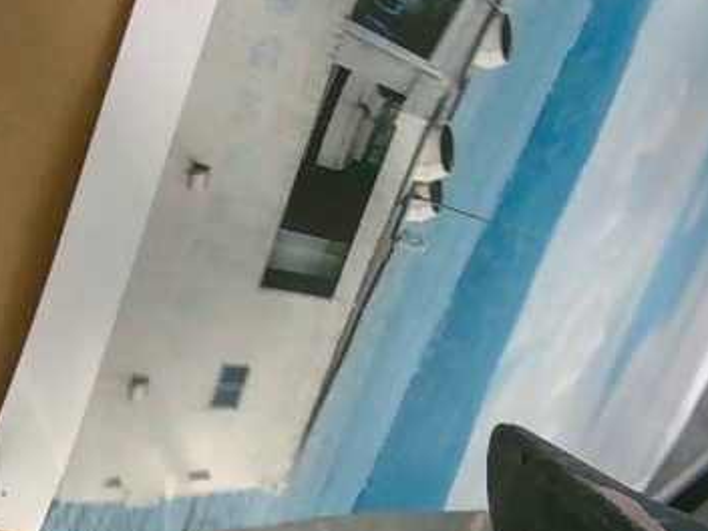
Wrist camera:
What is the distance between the camera and point 423,214?

~0.198 m

What is the distance between the camera and point 344,290?

~0.190 m

What is the distance between the camera and point 445,121?

~0.190 m

What is the distance between the camera and point 423,481?

~0.244 m

What is the distance between the camera and point 288,475?

~0.203 m

